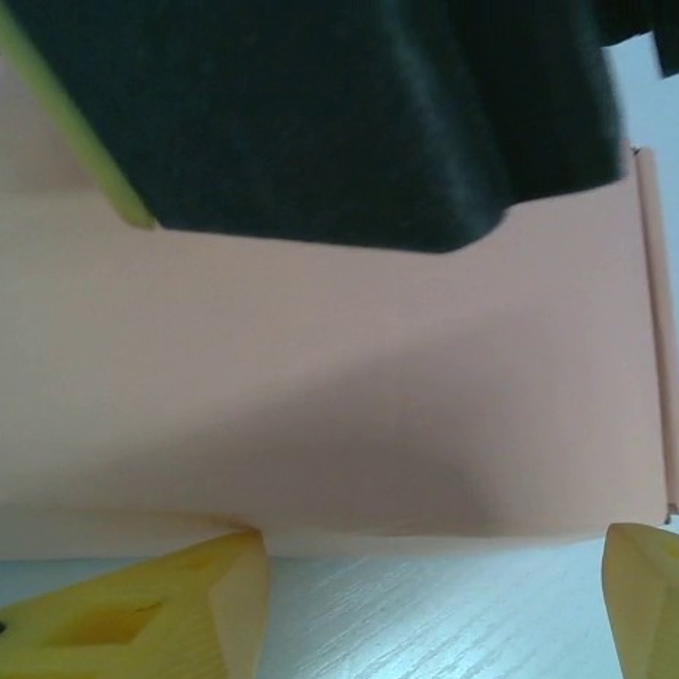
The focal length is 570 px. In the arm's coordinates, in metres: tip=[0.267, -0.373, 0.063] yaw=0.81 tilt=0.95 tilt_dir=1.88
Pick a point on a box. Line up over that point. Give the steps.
Box: at (169, 388)
Spot straight below the gripper: (323, 555)
Error right in the picture ≈ -0.041 m
Error up in the picture ≈ 0.024 m
Picture right, in the arm's axes = (cos(yaw), sin(yaw)) = (cos(0.81), sin(0.81)) = (0.689, 0.724)
Picture up, in the arm's axes = (-sin(yaw), cos(yaw)) = (-0.724, 0.689)
Move = error right * picture right + error up * picture up = -0.041 * (0.689, 0.724) + 0.024 * (-0.724, 0.689) = (-0.046, -0.013) m
New position = tip + move = (0.267, -0.373) + (-0.046, -0.013) = (0.221, -0.386) m
Distance to move = sqrt((-0.046)^2 + (-0.013)^2) = 0.048 m
Lined up to begin with (within 0.02 m)? 0.048 >= 0.02, so no
